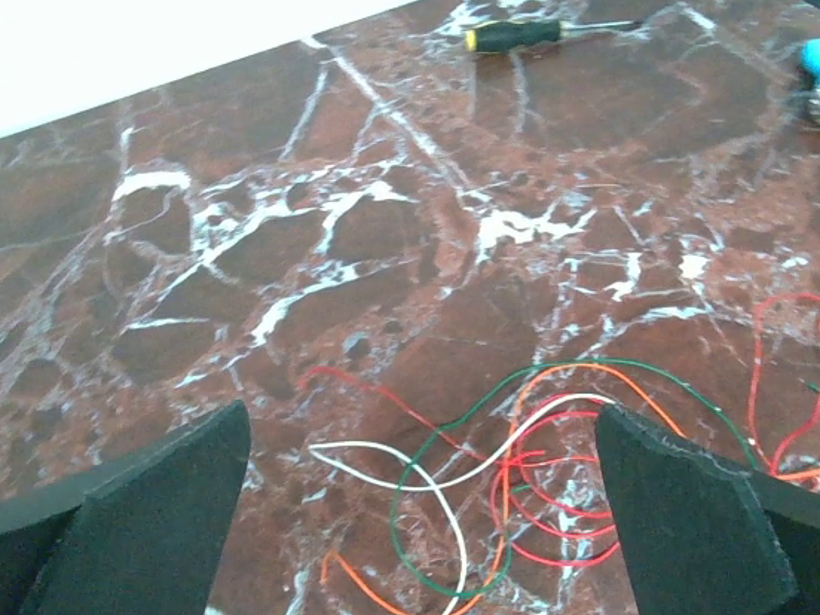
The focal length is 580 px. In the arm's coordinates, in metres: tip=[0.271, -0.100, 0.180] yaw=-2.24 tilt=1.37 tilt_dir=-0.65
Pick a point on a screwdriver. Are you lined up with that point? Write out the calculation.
Screwdriver: pixel (496, 36)
Spot straight below the gripper: (442, 538)
Error right in the picture ≈ 0.053 m
Error up in the picture ≈ 0.400 m
Picture right, in the arm's axes = (cos(yaw), sin(yaw)) = (cos(-2.24), sin(-2.24)) = (-0.620, -0.784)
Picture up, in the arm's axes = (-sin(yaw), cos(yaw)) = (0.784, -0.620)
Move = error right × picture right + error up × picture up = 0.053 × (-0.620, -0.784) + 0.400 × (0.784, -0.620) = (0.281, -0.290) m
Goal = tip + move = (0.271, -0.100) + (0.281, -0.290) = (0.552, -0.390) m
Distance to move = √(0.281² + (-0.290)²) = 0.404 m
Lined up (within 0.02 m)? 0.404 ≥ 0.02, so no
